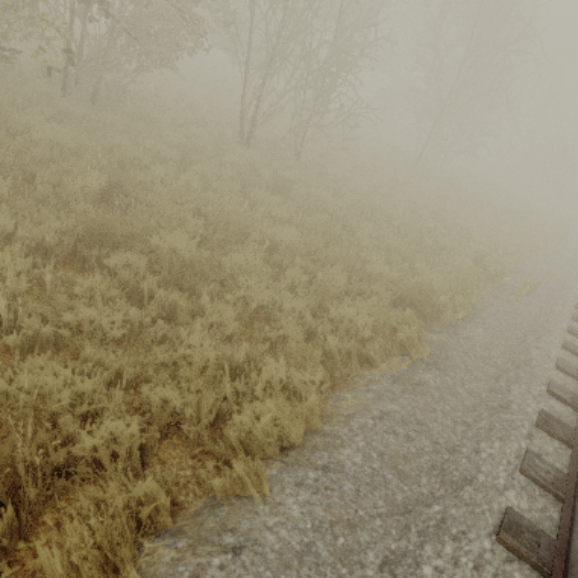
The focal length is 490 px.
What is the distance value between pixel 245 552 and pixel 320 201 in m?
9.41

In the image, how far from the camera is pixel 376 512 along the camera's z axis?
11.6 ft

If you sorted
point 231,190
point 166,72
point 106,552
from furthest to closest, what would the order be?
point 166,72 > point 231,190 > point 106,552

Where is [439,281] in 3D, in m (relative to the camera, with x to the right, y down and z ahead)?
(2.83, -0.15, 8.80)

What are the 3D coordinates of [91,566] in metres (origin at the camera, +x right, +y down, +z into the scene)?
(-0.92, 1.32, 2.44)

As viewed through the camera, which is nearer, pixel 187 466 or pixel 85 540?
pixel 85 540

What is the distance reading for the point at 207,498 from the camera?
11.5 feet

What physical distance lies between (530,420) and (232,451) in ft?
10.8

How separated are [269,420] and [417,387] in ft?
6.77

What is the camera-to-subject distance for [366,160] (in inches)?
837

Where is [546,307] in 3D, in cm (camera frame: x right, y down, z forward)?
(530, 37, 949)

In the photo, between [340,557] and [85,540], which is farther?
[340,557]

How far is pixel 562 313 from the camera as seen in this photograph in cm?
915

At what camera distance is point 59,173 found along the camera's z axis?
25.1 feet

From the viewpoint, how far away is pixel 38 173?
742 centimetres

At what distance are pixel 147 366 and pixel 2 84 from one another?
976 centimetres

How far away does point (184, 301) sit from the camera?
5.70 meters

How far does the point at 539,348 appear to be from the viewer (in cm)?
715

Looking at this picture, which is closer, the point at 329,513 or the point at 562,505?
the point at 329,513

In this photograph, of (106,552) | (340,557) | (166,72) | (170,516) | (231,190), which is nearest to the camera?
(106,552)

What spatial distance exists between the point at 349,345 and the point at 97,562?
148 inches

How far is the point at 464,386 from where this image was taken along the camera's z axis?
5618 mm
